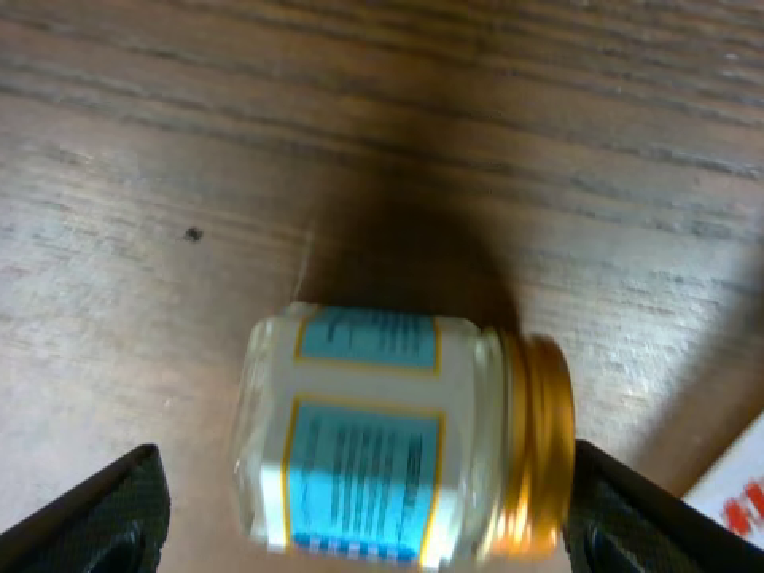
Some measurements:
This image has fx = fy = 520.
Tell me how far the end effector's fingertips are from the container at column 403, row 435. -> About 22 mm.
